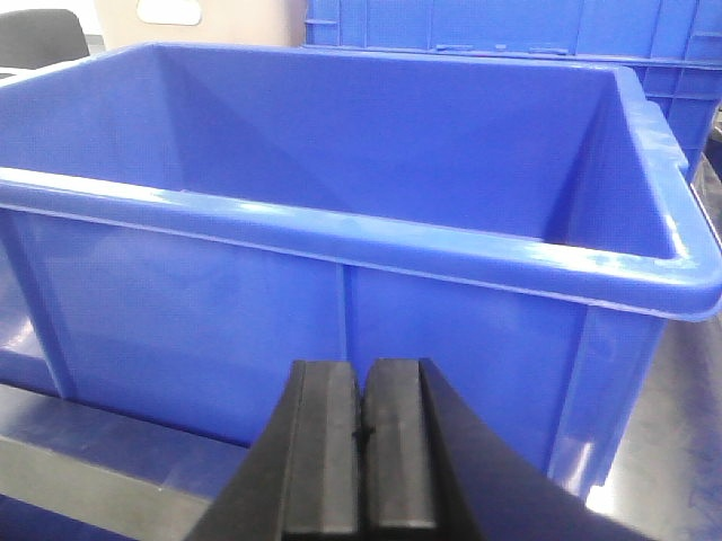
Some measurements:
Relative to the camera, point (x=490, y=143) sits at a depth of 524 millimetres.
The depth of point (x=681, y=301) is 189 millimetres.
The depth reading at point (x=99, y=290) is 302 millimetres.
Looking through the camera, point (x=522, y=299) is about 223 millimetres away.
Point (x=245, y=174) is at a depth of 625 millimetres.
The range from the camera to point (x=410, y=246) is 219 millimetres.
